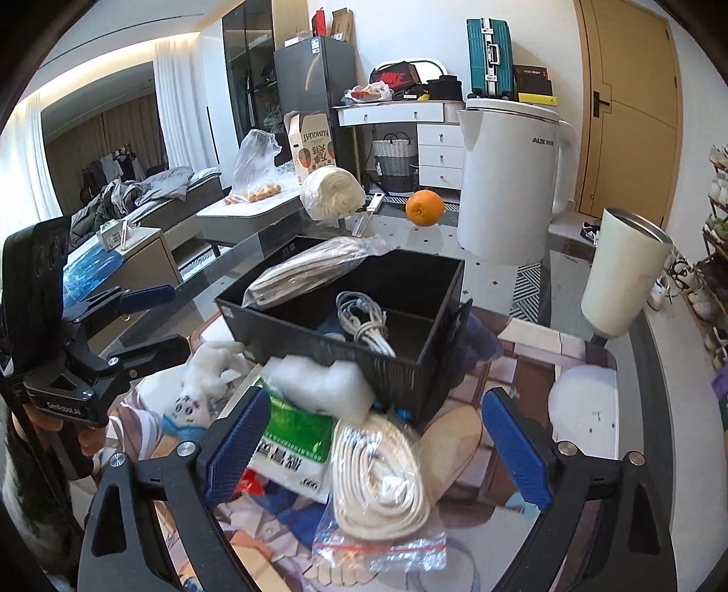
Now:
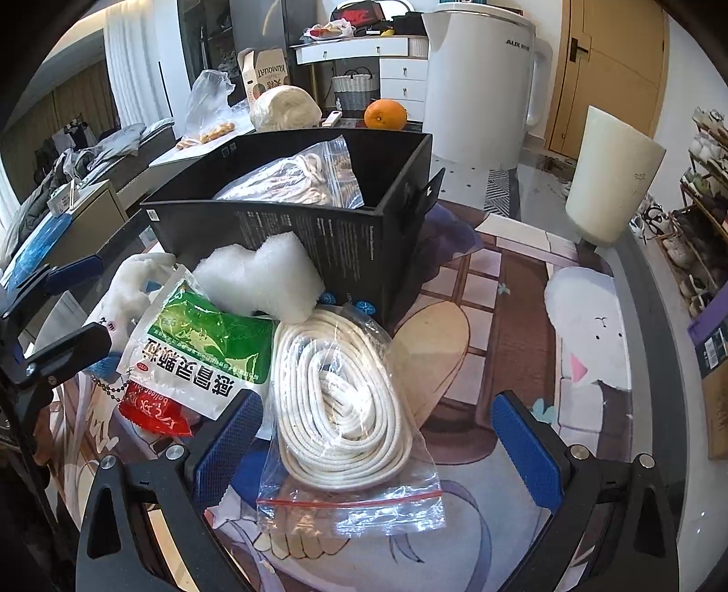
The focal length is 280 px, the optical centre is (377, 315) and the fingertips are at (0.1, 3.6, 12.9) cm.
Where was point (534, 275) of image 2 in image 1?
[543, 379]
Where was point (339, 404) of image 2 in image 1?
[381, 482]
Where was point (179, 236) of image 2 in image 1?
[250, 332]
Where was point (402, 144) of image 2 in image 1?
[439, 274]
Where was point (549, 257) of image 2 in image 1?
[559, 360]
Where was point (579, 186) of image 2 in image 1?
[594, 287]
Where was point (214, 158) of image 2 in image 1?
[276, 257]
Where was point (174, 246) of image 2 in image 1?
[244, 338]
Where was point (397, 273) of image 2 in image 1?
[430, 382]
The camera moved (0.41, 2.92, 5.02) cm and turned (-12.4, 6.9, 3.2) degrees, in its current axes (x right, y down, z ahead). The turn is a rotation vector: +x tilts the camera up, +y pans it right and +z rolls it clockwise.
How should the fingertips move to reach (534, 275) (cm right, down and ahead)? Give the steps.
In image 1: (543, 379)
Lens distortion: too large to triangulate
Depth by eye: about 18.0 cm
Right of the camera: about 11.5 cm
Down from the camera: about -2.9 cm
From the fingertips = (right, down, depth) - fingertips = (11.5, -2.9, 18.0) - (0.1, 3.6, 12.9) = (11.4, -6.5, 5.1) cm
If I closed now, would that point be between the fingertips? no
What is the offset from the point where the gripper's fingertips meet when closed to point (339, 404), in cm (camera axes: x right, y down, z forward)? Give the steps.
In image 1: (381, 482)
Lens distortion: too large to triangulate
Depth by eye: about 11.4 cm
Right of the camera: about -1.6 cm
Down from the camera: about 3.8 cm
From the fingertips = (right, down, depth) - fingertips = (-1.6, 3.8, 11.4) - (0.1, 3.6, 12.9) = (-1.7, 0.2, -1.5) cm
If I closed now, would that point be between the fingertips? yes
